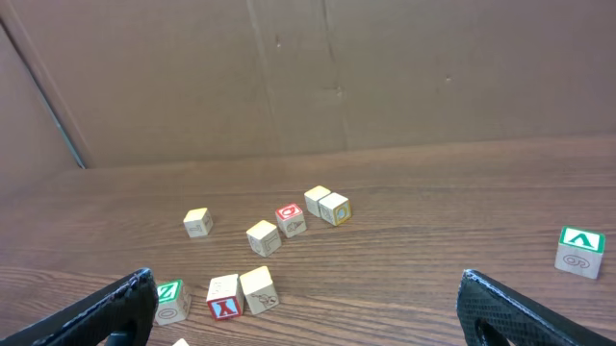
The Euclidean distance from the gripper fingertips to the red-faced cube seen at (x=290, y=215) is 322 millimetres.
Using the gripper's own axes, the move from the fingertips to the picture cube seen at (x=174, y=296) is 137 millimetres left, 181 millimetres down and 167 millimetres forward.
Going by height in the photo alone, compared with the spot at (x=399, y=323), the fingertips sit higher.
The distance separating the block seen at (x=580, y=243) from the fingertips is 306 millimetres.
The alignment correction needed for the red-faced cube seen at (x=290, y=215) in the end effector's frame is 22 millimetres left and 155 millimetres down.
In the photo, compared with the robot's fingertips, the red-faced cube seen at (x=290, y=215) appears higher.
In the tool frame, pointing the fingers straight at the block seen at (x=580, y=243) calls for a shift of 244 millimetres right and 101 millimetres down.
